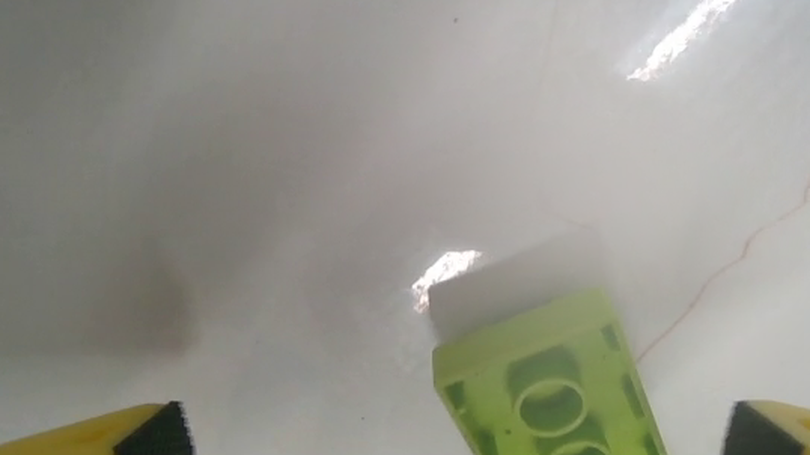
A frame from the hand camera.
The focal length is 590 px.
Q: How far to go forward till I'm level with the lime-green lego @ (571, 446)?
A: 6 mm.
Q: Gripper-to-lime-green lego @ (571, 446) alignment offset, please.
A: Right by 21 mm / down by 10 mm.
